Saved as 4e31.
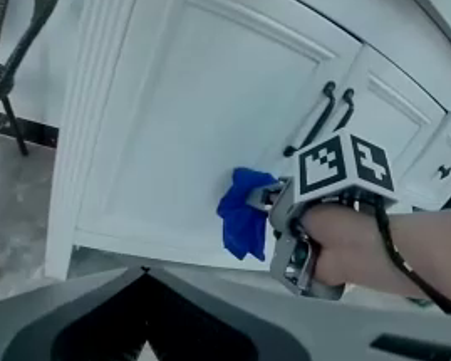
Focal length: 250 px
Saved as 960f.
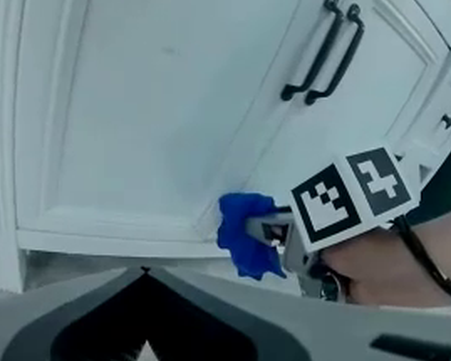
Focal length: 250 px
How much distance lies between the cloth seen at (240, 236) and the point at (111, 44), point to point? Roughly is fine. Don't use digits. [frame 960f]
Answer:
Twenty-nine centimetres.
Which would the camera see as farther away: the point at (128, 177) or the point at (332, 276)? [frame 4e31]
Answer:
The point at (128, 177).
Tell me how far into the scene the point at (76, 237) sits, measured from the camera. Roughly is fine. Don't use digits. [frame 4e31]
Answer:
Forty-two centimetres.
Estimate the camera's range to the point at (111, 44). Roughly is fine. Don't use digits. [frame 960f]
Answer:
Eighteen centimetres.
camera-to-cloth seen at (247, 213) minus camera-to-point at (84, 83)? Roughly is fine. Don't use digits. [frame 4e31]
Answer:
Fifteen centimetres.
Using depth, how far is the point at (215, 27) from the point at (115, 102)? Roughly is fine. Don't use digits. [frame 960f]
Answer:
Twelve centimetres.
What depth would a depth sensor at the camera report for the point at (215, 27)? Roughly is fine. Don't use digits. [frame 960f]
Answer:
Twenty-one centimetres.
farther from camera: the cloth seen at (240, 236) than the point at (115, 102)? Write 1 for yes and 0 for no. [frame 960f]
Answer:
1
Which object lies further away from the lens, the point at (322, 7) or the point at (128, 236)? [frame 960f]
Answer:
The point at (128, 236).
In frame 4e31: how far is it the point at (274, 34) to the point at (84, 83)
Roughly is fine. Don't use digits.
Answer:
Twenty-three centimetres.
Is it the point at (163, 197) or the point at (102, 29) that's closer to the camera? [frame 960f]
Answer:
The point at (102, 29).
